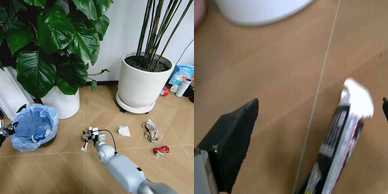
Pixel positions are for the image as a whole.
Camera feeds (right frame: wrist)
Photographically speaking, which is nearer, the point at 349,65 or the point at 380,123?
the point at 380,123

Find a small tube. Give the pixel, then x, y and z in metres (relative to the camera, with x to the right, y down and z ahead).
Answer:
(342, 149), at (0.060, 0.046, 0.161)

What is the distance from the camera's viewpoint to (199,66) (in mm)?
354

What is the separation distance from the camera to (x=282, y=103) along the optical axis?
255 mm

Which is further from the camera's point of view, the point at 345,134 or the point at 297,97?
the point at 297,97

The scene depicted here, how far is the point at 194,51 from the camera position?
15.23 inches

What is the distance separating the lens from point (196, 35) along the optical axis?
418 mm

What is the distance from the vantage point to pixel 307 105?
0.242 metres

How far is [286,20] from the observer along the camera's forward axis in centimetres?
36.4

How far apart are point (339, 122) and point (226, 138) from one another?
0.136m

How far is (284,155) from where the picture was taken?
0.698ft

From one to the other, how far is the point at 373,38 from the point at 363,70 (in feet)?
0.232

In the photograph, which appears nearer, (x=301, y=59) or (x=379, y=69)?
(x=379, y=69)

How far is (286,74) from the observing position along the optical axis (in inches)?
11.17

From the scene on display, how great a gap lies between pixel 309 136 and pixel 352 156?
65mm

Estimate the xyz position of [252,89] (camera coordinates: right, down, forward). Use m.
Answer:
(-0.074, -0.010, 0.286)

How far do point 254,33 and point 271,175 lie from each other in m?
0.267

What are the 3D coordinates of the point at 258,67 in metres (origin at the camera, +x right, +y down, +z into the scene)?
(-0.067, -0.045, 0.309)
